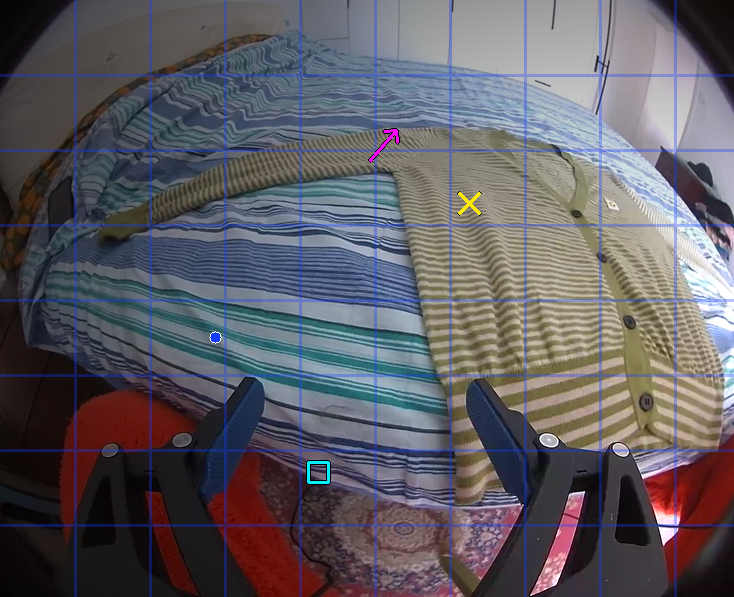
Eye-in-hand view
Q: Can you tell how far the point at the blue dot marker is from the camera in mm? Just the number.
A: 180
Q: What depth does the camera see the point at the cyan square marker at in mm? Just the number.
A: 172
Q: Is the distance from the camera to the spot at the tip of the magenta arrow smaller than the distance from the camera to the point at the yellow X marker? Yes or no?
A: no
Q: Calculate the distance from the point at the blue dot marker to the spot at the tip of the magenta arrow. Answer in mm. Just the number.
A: 419
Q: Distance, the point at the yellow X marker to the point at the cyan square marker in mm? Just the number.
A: 285
